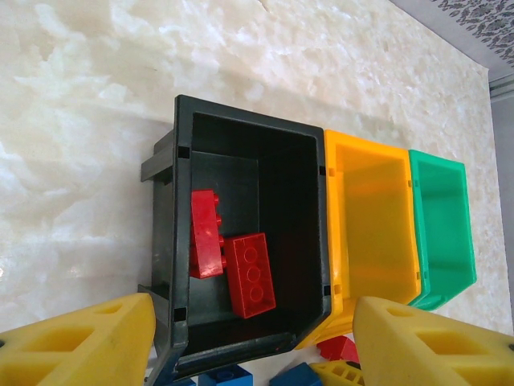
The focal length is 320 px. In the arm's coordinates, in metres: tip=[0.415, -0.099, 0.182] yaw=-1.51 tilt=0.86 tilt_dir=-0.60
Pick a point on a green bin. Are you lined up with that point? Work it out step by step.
Green bin: at (442, 207)
Spot straight below the gripper: (120, 277)
Error right in the image ≈ 0.356 m
Error up in the image ≈ 0.076 m
Image right, in the arm's axes = (cos(yaw), sin(yaw)) = (cos(-1.51), sin(-1.51)) = (0.061, -0.998)
Image up, in the arm's axes = (-sin(yaw), cos(yaw)) = (0.998, 0.061)
Move = error right × image right + error up × image up = 0.356 × (0.061, -0.998) + 0.076 × (0.998, 0.061) = (0.098, -0.351) m
Target = tip + move = (0.415, -0.099) + (0.098, -0.351) = (0.513, -0.450) m
Length of the move = √(0.098² + (-0.351)²) = 0.364 m
Lined up (within 0.02 m)? 0.364 ≥ 0.02, so no
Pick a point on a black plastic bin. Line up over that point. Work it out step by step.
Black plastic bin: at (261, 162)
Spot straight below the gripper: (120, 277)
Error right in the image ≈ 0.114 m
Error up in the image ≈ 0.102 m
Image right, in the arm's axes = (cos(yaw), sin(yaw)) = (cos(-1.51), sin(-1.51)) = (0.061, -0.998)
Image up, in the arm's axes = (-sin(yaw), cos(yaw)) = (0.998, 0.061)
Move = error right × image right + error up × image up = 0.114 × (0.061, -0.998) + 0.102 × (0.998, 0.061) = (0.109, -0.108) m
Target = tip + move = (0.415, -0.099) + (0.109, -0.108) = (0.524, -0.207) m
Length of the move = √(0.109² + (-0.108)²) = 0.153 m
Lined up before moving (within 0.02 m)? 0.153 ≥ 0.02, so no
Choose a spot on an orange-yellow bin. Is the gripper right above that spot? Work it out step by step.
Orange-yellow bin: at (372, 236)
Spot straight below the gripper: (120, 277)
Error right in the image ≈ 0.241 m
Error up in the image ≈ 0.036 m
Image right, in the arm's axes = (cos(yaw), sin(yaw)) = (cos(-1.51), sin(-1.51)) = (0.061, -0.998)
Image up, in the arm's axes = (-sin(yaw), cos(yaw)) = (0.998, 0.061)
Move = error right × image right + error up × image up = 0.241 × (0.061, -0.998) + 0.036 × (0.998, 0.061) = (0.051, -0.238) m
Target = tip + move = (0.415, -0.099) + (0.051, -0.238) = (0.466, -0.337) m
Length of the move = √(0.051² + (-0.238)²) = 0.243 m
Lined up (within 0.02 m)? 0.243 ≥ 0.02, so no
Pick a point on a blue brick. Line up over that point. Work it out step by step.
Blue brick: at (303, 371)
Spot straight below the gripper: (120, 277)
Error right in the image ≈ 0.158 m
Error up in the image ≈ -0.087 m
Image right, in the arm's axes = (cos(yaw), sin(yaw)) = (cos(-1.51), sin(-1.51)) = (0.061, -0.998)
Image up, in the arm's axes = (-sin(yaw), cos(yaw)) = (0.998, 0.061)
Move = error right × image right + error up × image up = 0.158 × (0.061, -0.998) + (-0.087) × (0.998, 0.061) = (-0.077, -0.163) m
Target = tip + move = (0.415, -0.099) + (-0.077, -0.163) = (0.338, -0.262) m
Length of the move = √((-0.077)² + (-0.163)²) = 0.180 m
Lined up before moving (within 0.02 m)? 0.180 ≥ 0.02, so no
